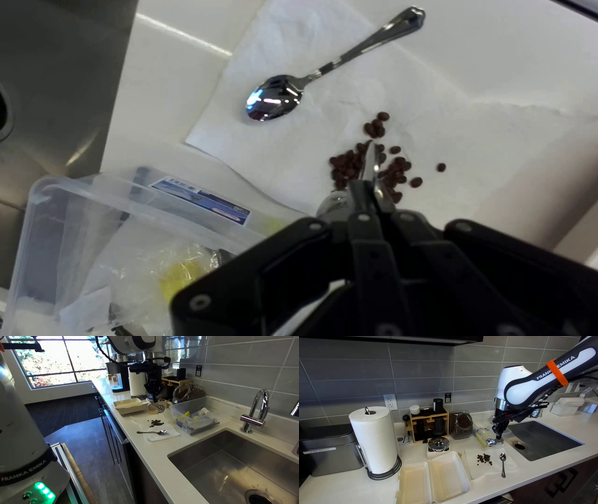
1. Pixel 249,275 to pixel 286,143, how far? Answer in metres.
roughly 0.235 m
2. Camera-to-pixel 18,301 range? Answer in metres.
roughly 0.263 m
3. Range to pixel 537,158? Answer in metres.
roughly 0.317 m
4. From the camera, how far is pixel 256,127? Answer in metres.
roughly 0.321 m
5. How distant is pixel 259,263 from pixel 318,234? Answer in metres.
roughly 0.024 m
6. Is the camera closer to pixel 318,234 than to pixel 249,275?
no
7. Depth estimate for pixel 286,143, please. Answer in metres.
roughly 0.324 m
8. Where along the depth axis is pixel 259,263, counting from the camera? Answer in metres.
roughly 0.100 m
